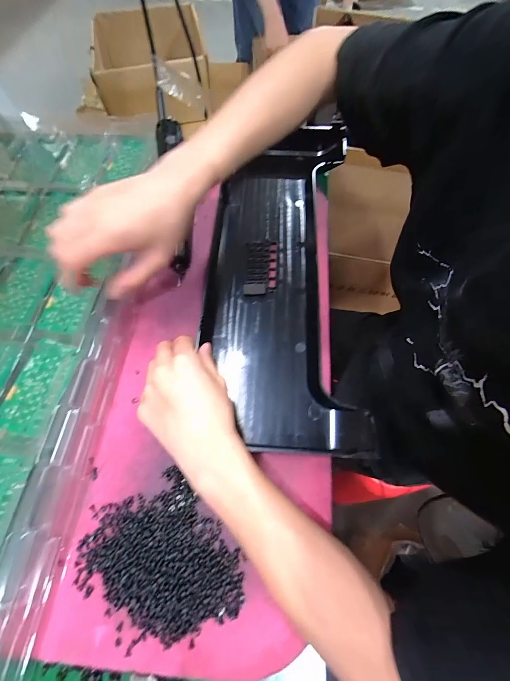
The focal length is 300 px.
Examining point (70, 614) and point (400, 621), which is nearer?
point (400, 621)

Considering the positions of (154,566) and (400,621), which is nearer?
(400,621)

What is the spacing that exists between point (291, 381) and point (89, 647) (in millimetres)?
292

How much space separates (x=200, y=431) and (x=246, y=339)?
0.147 meters

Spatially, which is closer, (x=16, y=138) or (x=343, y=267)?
(x=16, y=138)

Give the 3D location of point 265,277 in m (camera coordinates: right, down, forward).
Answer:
(0.014, -0.084, 0.397)

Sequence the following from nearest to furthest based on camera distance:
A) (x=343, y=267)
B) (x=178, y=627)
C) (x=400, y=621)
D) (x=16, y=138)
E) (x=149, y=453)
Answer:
(x=400, y=621) < (x=178, y=627) < (x=149, y=453) < (x=16, y=138) < (x=343, y=267)

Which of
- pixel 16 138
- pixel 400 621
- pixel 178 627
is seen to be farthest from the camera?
pixel 16 138

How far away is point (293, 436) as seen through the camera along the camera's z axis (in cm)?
31.5

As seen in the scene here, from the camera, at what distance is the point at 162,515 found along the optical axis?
286mm

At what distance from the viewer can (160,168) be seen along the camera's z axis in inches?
10.82

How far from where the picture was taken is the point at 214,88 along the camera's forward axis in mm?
919

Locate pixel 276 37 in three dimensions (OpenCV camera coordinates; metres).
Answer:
(0.075, -1.058, 1.035)

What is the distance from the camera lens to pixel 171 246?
10.95 inches

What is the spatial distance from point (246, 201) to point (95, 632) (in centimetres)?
52.1

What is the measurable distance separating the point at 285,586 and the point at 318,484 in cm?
9.4

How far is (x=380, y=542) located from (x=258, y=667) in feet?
2.262

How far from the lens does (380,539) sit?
790 millimetres

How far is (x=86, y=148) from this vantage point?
0.461 metres

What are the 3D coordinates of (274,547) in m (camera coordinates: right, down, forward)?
(0.015, 0.162, 0.232)

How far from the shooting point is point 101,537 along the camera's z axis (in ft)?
0.915

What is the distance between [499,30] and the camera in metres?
0.220

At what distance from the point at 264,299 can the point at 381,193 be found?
0.406 meters
